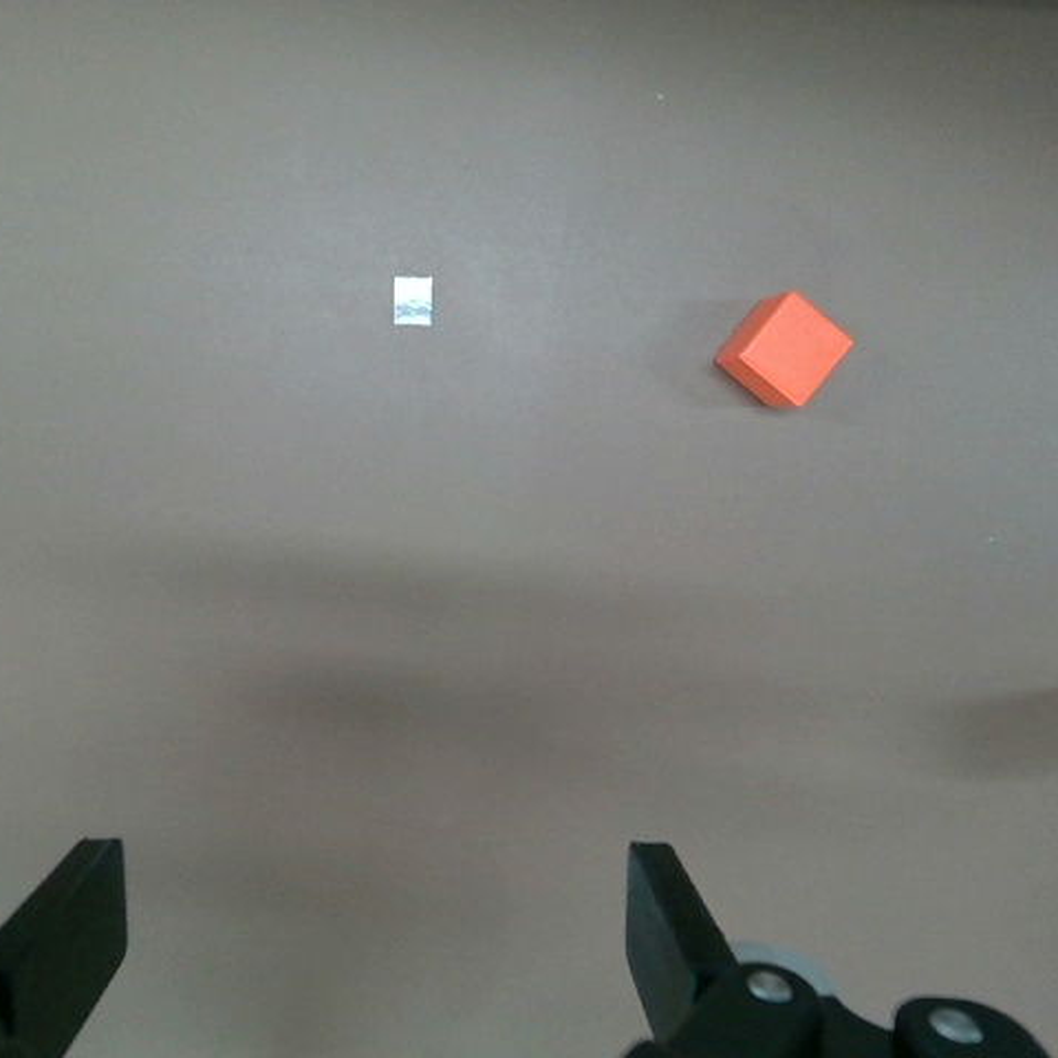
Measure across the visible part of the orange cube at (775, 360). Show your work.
Physical size ≈ 5.9 cm
Opposite edges: (750, 391), (817, 310)
Size in pixels = √((817 − 750)² + (391 − 310)²) = 105 px
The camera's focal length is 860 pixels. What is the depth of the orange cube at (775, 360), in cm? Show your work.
Depth = focal length × physical size / size in pixels = 860 × 5.9 / 105 = 48.3 cm
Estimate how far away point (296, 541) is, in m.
0.566
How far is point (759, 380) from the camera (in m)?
0.508
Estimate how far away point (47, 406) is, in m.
0.553
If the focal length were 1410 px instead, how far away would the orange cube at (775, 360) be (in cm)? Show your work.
Depth = focal length × physical size / size in pixels = 1410 × 5.9 / 105 = 79.2 cm
